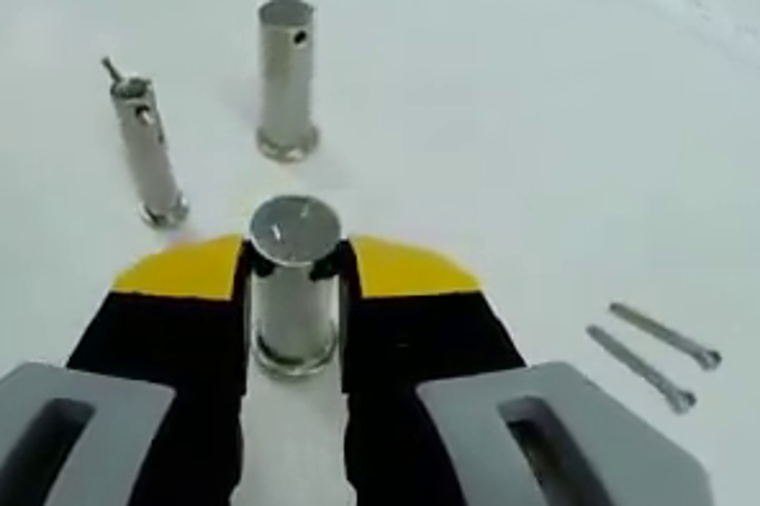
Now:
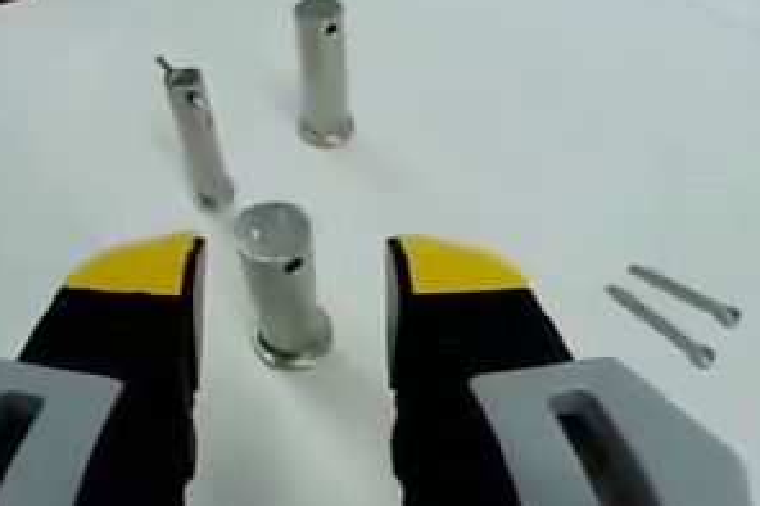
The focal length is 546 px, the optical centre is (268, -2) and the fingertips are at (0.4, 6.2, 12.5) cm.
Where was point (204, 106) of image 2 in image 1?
[153, 122]
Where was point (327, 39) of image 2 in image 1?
[295, 48]
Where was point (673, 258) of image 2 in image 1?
[651, 295]
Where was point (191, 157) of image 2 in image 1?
[139, 175]
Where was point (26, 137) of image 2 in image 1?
out of view
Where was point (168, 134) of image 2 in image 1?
[116, 146]
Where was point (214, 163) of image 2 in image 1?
[163, 181]
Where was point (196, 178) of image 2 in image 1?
[144, 196]
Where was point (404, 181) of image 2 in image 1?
[368, 200]
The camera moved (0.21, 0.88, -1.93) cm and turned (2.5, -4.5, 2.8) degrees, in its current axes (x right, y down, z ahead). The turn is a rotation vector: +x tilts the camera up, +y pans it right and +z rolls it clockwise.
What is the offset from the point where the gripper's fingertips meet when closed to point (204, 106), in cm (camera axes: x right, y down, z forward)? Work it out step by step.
In image 1: (153, 122)
Lens distortion: small
With the camera's turn undone = (153, 122) rotated by (-2.5, 4.5, -2.8) degrees = (203, 150)
Parallax in y = 150 − 106 = 44 px
Pixels from centre = 150 − (-2) = 152 px
Depth = (focal length × move down − pixels from centre × move ahead) / parallax = (546 × 0.88 − 152 × (-1.93)) / 44 = (480.48 − (-293.36)) / 44 = 773.84 / 44 = 17.6 cm
Right of the camera = (x − centre x) × depth / focal length = (204 − 268) × 17.6 / 546 = -2.1 cm
Down from the camera = (y − centre y) × depth / focal length = (106 − (-2)) × 17.6 / 546 = 3.5 cm
From the fingertips = (right, down, depth) − fingertips = (-2.1, 3.5, 17.6) − (0.4, 6.2, 12.5) = (-2.5, -2.7, 5.1) cm
Between the fingers? no
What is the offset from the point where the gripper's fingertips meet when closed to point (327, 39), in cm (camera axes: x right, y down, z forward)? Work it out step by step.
In image 1: (295, 48)
Lens distortion: small
With the camera's turn undone = (295, 48) rotated by (-2.5, 4.5, -2.8) degrees = (342, 70)
Parallax in y = 70 − 39 = 31 px
Pixels from centre = 70 − (-2) = 72 px
Depth = (focal length × move down − pixels from centre × move ahead) / parallax = (546 × 0.88 − 72 × (-1.93)) / 31 = (480.48 − (-138.96)) / 31 = 619.44 / 31 = 20.0 cm
Right of the camera = (x − centre x) × depth / focal length = (327 − 268) × 20.0 / 546 = 2.2 cm
Down from the camera = (y − centre y) × depth / focal length = (39 − (-2)) × 20.0 / 546 = 1.5 cm
From the fingertips = (right, down, depth) − fingertips = (2.2, 1.5, 20.0) − (0.4, 6.2, 12.5) = (1.8, -4.7, 7.5) cm
Between the fingers? no
